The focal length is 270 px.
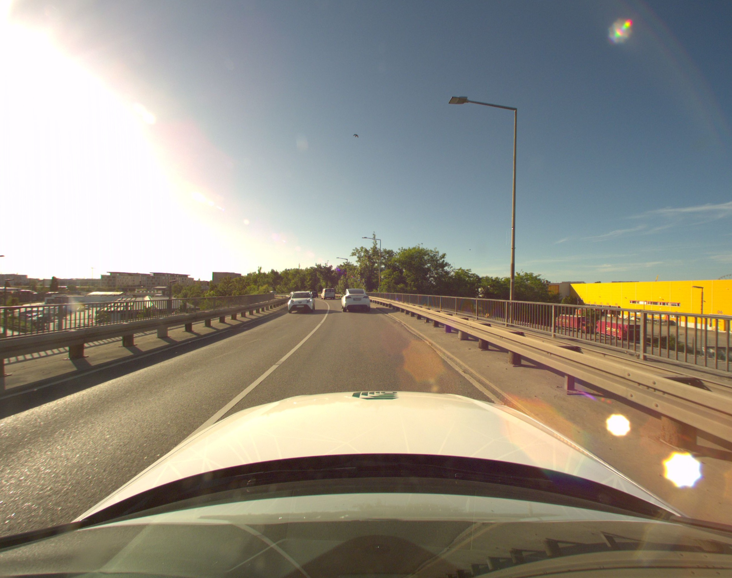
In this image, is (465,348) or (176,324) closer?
(465,348)

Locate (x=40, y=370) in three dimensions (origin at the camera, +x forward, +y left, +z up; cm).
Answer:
(519, 627, -156)

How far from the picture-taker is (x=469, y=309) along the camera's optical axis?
44.6ft

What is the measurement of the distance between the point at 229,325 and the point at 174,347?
4.62m

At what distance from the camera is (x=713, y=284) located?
244 ft

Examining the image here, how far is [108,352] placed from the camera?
6646 mm

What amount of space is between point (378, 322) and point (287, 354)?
22.2ft

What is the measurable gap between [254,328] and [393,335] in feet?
21.1

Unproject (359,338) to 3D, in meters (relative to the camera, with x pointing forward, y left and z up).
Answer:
(8.60, 0.36, -1.58)

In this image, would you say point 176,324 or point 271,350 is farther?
point 176,324

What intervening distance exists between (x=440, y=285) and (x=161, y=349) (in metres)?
34.7

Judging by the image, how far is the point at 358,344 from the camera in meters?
7.65

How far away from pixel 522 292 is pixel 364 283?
2706 cm

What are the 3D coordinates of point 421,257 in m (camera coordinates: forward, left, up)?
(40.18, -7.36, 4.39)

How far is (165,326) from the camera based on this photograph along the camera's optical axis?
842cm

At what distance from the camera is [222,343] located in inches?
324

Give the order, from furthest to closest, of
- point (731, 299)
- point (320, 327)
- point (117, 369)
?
point (731, 299) > point (320, 327) > point (117, 369)

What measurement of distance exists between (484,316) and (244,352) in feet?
32.1

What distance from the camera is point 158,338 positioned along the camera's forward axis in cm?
861

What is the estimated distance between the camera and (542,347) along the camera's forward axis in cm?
380

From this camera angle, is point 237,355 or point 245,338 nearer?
point 237,355

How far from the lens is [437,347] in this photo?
280 inches

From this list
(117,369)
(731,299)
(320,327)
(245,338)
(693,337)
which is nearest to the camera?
(693,337)
